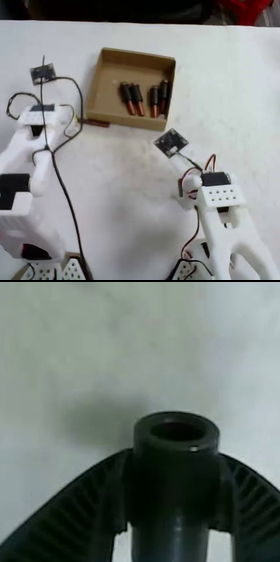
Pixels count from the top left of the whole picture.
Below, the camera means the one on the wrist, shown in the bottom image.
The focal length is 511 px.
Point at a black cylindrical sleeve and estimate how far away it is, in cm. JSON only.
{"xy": [174, 506], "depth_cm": 11.8}
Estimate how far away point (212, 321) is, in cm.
13.2
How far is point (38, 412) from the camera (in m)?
0.134
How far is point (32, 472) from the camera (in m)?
0.138
